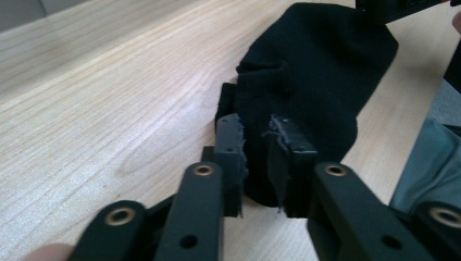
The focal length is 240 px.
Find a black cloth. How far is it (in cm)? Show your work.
Location: (315, 62)
Opposite edges: (243, 59), (355, 137)
Size in the image = sqrt((355 - 243)^2 + (137 - 59)^2) = 136 px
Actual size ≈ 8.3 cm
Distance from the camera = focal length * actual size / size in the image = 240 * 8.3 / 136 = 14.6 cm
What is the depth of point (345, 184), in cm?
6.5
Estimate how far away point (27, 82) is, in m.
0.117
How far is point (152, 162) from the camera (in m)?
0.119
